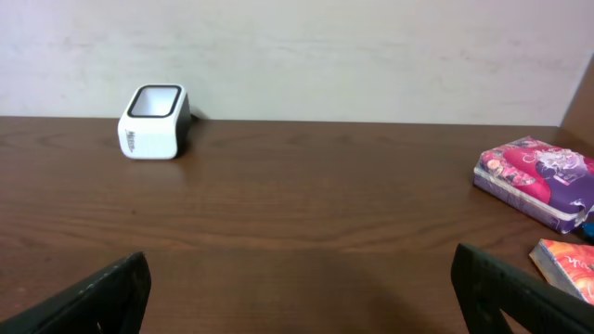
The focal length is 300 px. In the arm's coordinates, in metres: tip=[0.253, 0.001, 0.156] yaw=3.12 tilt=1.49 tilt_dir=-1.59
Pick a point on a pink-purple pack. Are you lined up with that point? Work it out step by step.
Pink-purple pack: at (535, 174)
Going straight down, the gripper lands: below the picture
Gap right in the picture ≈ 0.287 m
Gap up in the picture ≈ 0.244 m
Picture right, in the arm's axes = (cos(yaw), sin(yaw)) = (cos(3.12), sin(3.12)) = (-1.000, 0.022)
Picture up, in the arm's axes = (-sin(yaw), cos(yaw)) = (-0.022, -1.000)
Move = gap right × picture right + gap up × picture up = 0.287 × (-1.000, 0.022) + 0.244 × (-0.022, -1.000) = (-0.292, -0.238) m
Goal = tip + move = (0.253, 0.001) + (-0.292, -0.238) = (-0.039, -0.237) m
Length of the move = √((-0.292)² + (-0.238)²) = 0.377 m
Lined up (within 0.02 m)? 0.377 ≥ 0.02, so no
